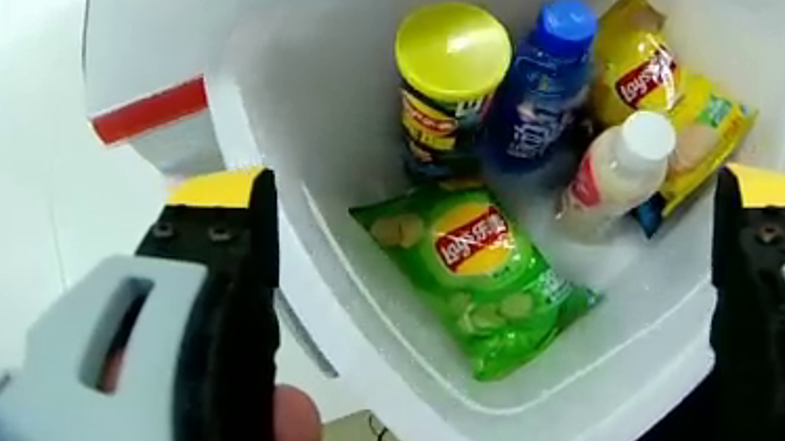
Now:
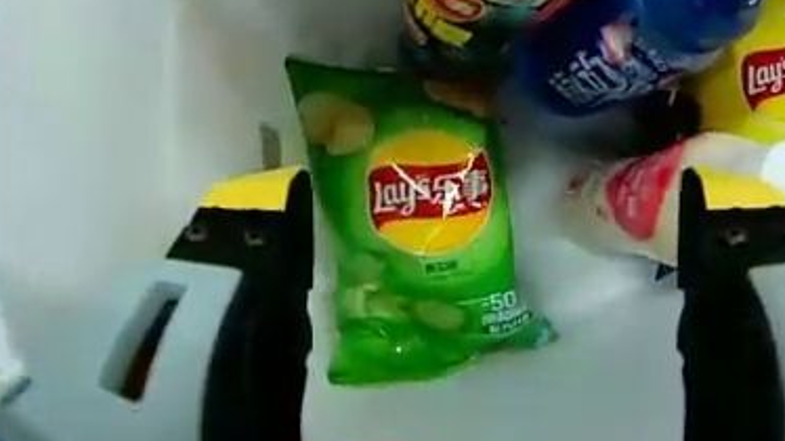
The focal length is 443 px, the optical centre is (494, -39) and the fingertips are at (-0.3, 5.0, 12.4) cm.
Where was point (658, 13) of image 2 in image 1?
[538, 86]
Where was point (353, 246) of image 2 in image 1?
[446, 293]
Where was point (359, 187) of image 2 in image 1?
[433, 256]
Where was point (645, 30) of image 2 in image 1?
[537, 97]
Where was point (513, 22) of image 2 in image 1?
[470, 124]
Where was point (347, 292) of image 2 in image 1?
[458, 322]
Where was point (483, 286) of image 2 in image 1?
[531, 272]
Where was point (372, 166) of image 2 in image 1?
[434, 241]
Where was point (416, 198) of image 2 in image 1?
[468, 244]
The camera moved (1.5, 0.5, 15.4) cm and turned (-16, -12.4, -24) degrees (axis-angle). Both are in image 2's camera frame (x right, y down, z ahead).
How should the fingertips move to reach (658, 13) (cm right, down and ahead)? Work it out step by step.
Match in image 1: (538, 86)
Lens distortion: too large to triangulate
Depth by eye ≈ 15.3 cm
Right of the camera ≈ 6.0 cm
Down from the camera ≈ 1.9 cm
From the fingertips = (right, down, depth) - fingertips = (6.0, 1.9, 15.3) - (-0.3, 5.0, 12.4) = (6.3, -3.1, 2.9) cm
If I closed now, would that point be between the fingertips? no
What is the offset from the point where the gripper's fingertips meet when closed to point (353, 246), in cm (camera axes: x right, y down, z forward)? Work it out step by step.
Match in image 1: (446, 293)
Lens distortion: too large to triangulate
Depth by eye ≈ 18.0 cm
Right of the camera ≈ -7.0 cm
Down from the camera ≈ 14.2 cm
From the fingertips = (right, down, depth) - fingertips = (-7.0, 14.2, 18.0) - (-0.3, 5.0, 12.4) = (-6.7, 9.2, 5.6) cm
If I closed now, would that point be between the fingertips? no
